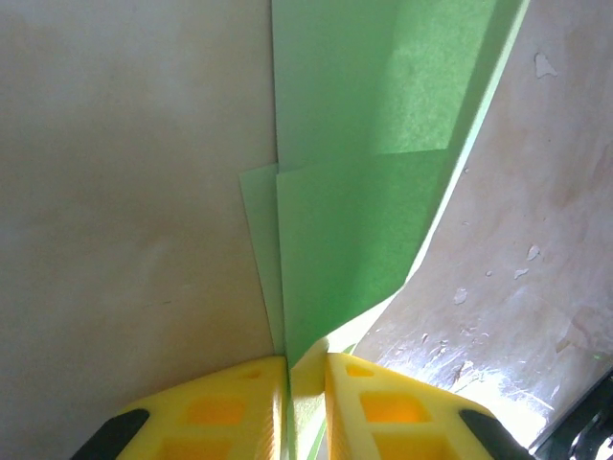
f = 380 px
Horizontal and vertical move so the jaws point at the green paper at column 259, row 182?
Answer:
To point right at the green paper at column 259, row 182, I need to shift 0.009 metres to the left and 0.048 metres up.
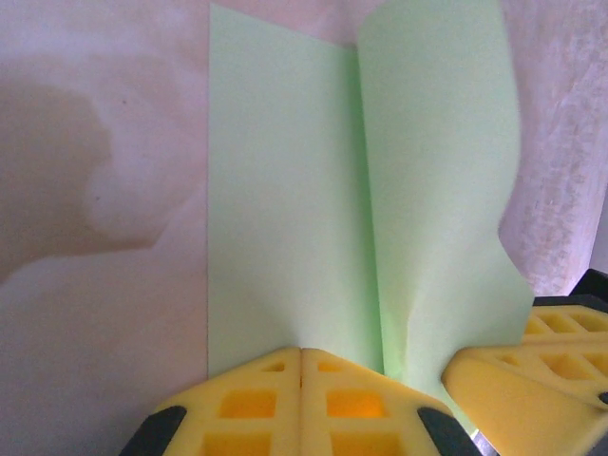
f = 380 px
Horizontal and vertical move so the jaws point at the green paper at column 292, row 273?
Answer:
To point right at the green paper at column 292, row 273, I need to shift 0.002 metres to the left and 0.025 metres up.
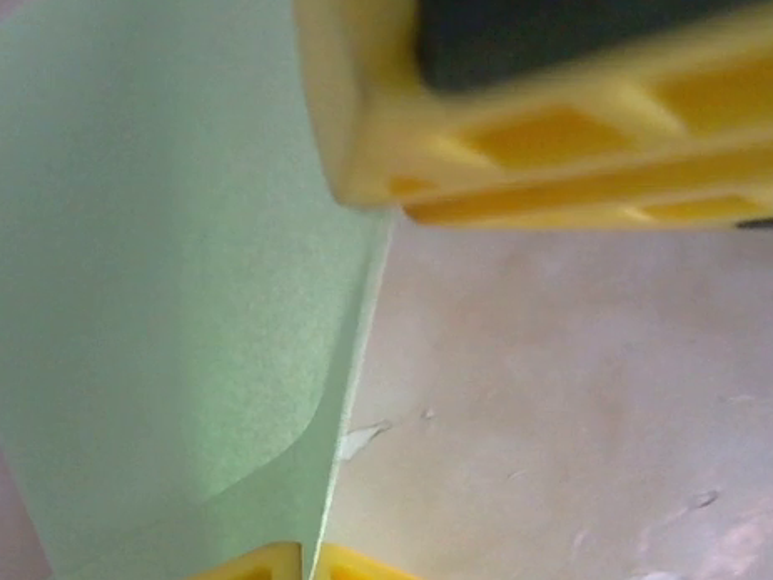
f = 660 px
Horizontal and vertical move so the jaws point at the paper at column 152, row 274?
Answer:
To point right at the paper at column 152, row 274, I need to shift 0.028 metres to the left and 0.029 metres up.
